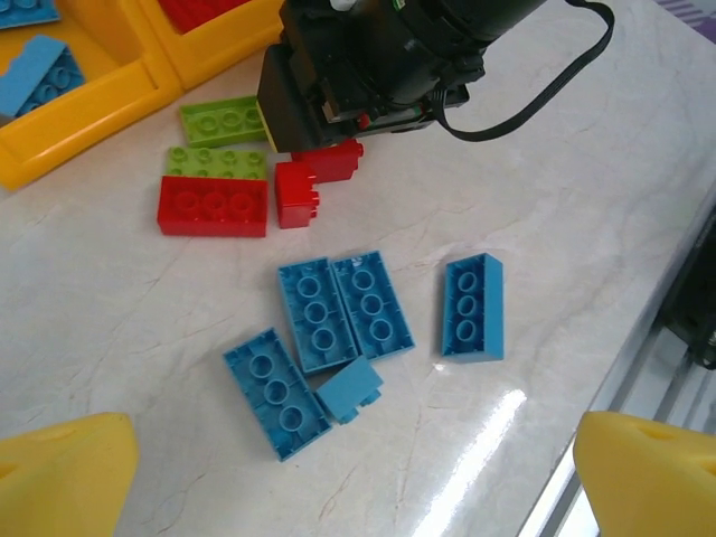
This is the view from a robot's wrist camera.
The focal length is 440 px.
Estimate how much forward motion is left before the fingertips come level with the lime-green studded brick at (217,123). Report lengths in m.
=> 0.245 metres from the fingertips.
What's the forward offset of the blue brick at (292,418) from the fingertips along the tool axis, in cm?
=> Roughly 10.5 centimetres ahead of the tips.
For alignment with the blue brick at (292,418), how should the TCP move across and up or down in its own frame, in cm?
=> To center the blue brick at (292,418) on the tool axis, the gripper moves 3.2 centimetres to the left and 10.0 centimetres down.
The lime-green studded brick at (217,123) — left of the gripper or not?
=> yes
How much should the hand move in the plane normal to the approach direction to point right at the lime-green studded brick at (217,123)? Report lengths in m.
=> You'd move 0.092 metres to the left and 0.031 metres up.
